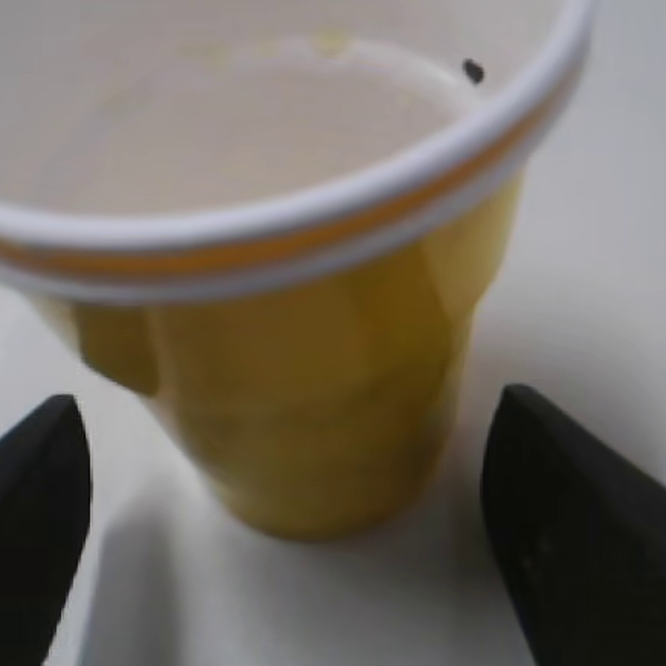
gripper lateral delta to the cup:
Left 0.007m
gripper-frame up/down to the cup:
Up 0.046m
